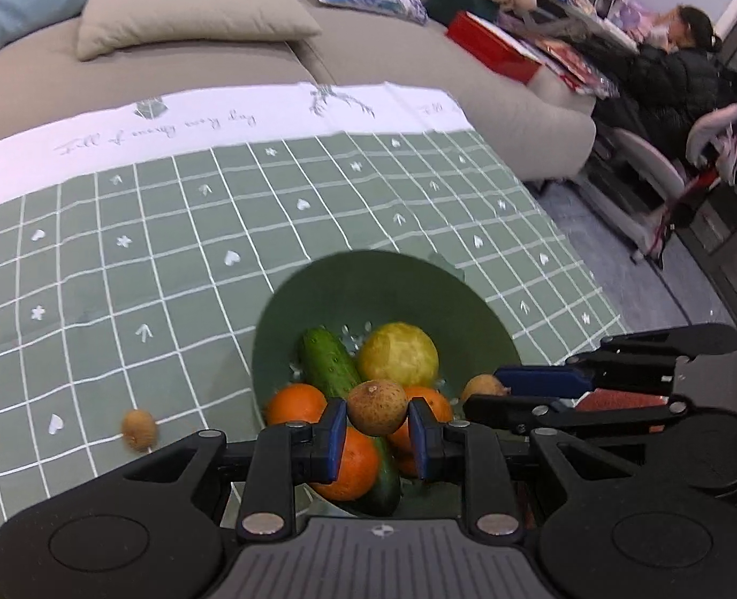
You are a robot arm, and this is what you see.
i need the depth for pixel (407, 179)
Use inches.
19.7

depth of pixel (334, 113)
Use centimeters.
54.5

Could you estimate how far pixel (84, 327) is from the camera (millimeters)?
267

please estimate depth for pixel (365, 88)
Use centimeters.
62.8

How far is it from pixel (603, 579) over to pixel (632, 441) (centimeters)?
9.8

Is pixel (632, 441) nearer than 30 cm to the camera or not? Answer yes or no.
Yes

